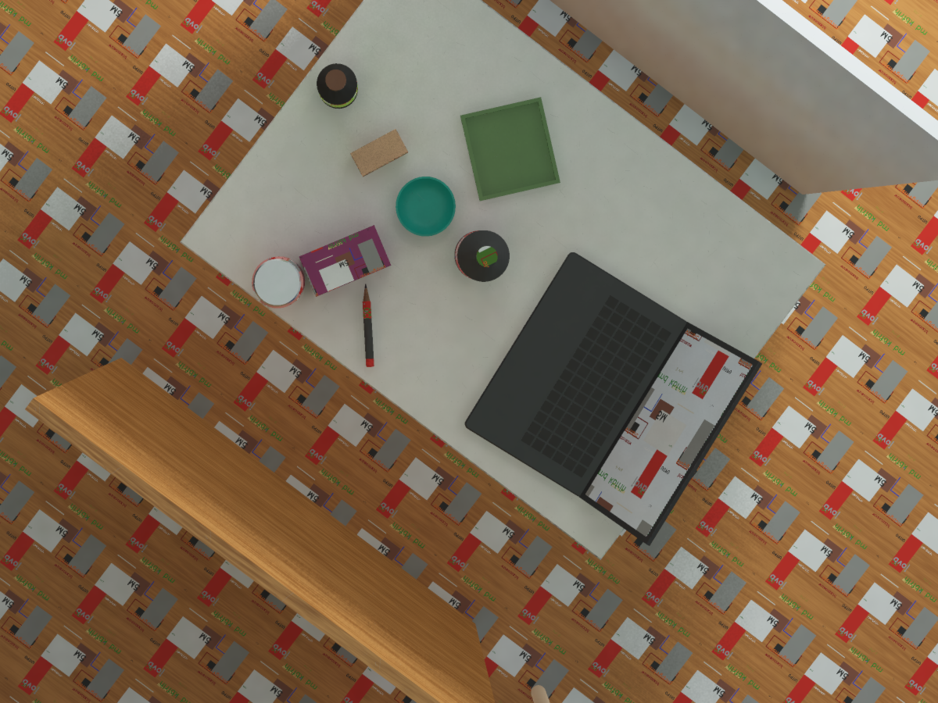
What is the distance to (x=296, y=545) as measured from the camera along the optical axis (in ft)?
13.391

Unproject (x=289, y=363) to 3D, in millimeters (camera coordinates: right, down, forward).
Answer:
(-337, 23, 4804)

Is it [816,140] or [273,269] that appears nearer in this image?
[273,269]

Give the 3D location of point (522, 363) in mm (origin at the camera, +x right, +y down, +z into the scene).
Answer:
(82, 19, 3936)

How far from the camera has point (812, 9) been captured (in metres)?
4.809

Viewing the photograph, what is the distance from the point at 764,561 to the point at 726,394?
1.116 meters

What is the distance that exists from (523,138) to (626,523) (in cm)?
61.3

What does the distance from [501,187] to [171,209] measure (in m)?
1.045

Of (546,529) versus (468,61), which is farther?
(546,529)

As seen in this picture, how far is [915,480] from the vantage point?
191.15 inches

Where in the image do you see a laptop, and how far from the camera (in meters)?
(612,396), 3.943 meters

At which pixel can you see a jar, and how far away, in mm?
[278,282], 3820 mm

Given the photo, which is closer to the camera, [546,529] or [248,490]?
[248,490]

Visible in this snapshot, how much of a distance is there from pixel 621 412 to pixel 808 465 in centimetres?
99.9

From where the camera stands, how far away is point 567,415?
394.1cm

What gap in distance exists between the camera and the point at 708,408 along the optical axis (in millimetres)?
3818

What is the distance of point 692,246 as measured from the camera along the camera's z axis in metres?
3.950

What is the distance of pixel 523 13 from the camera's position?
15.716 feet

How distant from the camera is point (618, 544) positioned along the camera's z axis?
4841 mm
